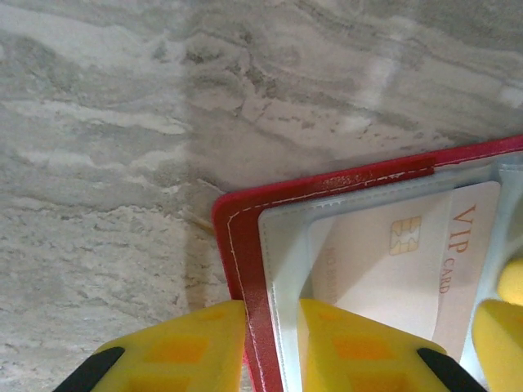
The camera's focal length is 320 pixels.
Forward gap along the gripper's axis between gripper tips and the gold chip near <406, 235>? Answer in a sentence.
To be level with the gold chip near <406, 235>, the gripper must still advance 0.007 metres.
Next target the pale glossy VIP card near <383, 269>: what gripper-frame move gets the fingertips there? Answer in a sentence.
The displacement from the fingertips to the pale glossy VIP card near <383, 269> in the end-effector frame is 0.033 metres to the right, 0.013 metres up and 0.006 metres forward.
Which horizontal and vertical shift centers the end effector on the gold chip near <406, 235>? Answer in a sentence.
To line the gripper up with the gold chip near <406, 235>, it should move 0.038 metres to the right and 0.023 metres up.
